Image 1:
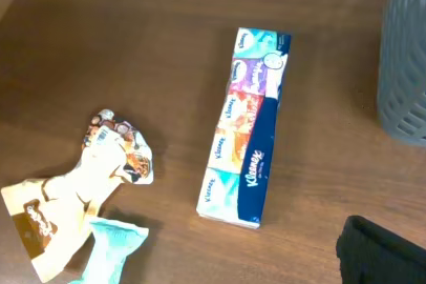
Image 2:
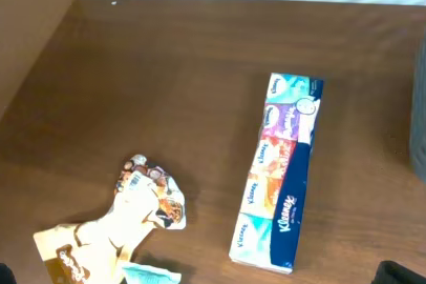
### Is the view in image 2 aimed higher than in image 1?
yes

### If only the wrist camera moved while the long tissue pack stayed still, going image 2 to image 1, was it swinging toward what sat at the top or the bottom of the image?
the bottom

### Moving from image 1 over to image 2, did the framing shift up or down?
up

